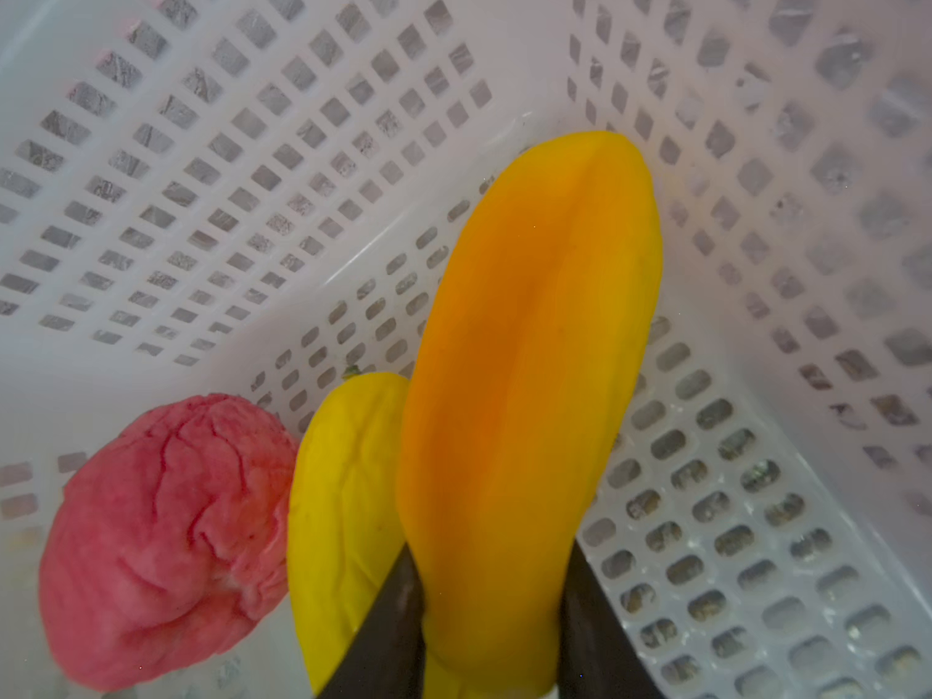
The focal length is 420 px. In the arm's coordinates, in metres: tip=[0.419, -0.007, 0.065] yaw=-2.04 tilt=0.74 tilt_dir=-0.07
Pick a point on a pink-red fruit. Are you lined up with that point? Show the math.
Pink-red fruit: at (164, 537)
Going straight down, the gripper lands at: (486, 557)
Error right in the picture ≈ -0.085 m
Error up in the picture ≈ 0.001 m
Picture right, in the arm's axes = (cos(yaw), sin(yaw)) = (cos(-2.04), sin(-2.04)) = (-0.452, -0.892)
Picture up, in the arm's axes = (-sin(yaw), cos(yaw)) = (0.892, -0.452)
Move = error right × picture right + error up × picture up = -0.085 × (-0.452, -0.892) + 0.001 × (0.892, -0.452) = (0.039, 0.075) m
Goal = tip + move = (0.419, -0.007) + (0.039, 0.075) = (0.458, 0.068) m
Distance to move = √(0.039² + 0.075²) = 0.085 m
Lined up (within 0.02 m)? 0.085 ≥ 0.02, so no
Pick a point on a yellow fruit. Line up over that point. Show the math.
Yellow fruit: at (343, 503)
Going straight down, the gripper lands at: (486, 557)
Error right in the picture ≈ -0.026 m
Error up in the picture ≈ 0.012 m
Picture right, in the arm's axes = (cos(yaw), sin(yaw)) = (cos(-2.04), sin(-2.04)) = (-0.452, -0.892)
Picture up, in the arm's axes = (-sin(yaw), cos(yaw)) = (0.892, -0.452)
Move = error right × picture right + error up × picture up = -0.026 × (-0.452, -0.892) + 0.012 × (0.892, -0.452) = (0.022, 0.018) m
Goal = tip + move = (0.419, -0.007) + (0.022, 0.018) = (0.441, 0.011) m
Distance to move = √(0.022² + 0.018²) = 0.028 m
Lined up to begin with (within 0.02 m)? 0.028 ≥ 0.02, so no
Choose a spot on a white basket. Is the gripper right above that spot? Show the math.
White basket: at (217, 182)
Going straight down, the gripper lands at: (486, 557)
Error right in the picture ≈ -0.083 m
Error up in the picture ≈ 0.096 m
Picture right, in the arm's axes = (cos(yaw), sin(yaw)) = (cos(-2.04), sin(-2.04)) = (-0.452, -0.892)
Picture up, in the arm's axes = (-sin(yaw), cos(yaw)) = (0.892, -0.452)
Move = error right × picture right + error up × picture up = -0.083 × (-0.452, -0.892) + 0.096 × (0.892, -0.452) = (0.123, 0.031) m
Goal = tip + move = (0.419, -0.007) + (0.123, 0.031) = (0.542, 0.024) m
Distance to move = √(0.123² + 0.031²) = 0.127 m
Lined up (within 0.02 m)? 0.127 ≥ 0.02, so no
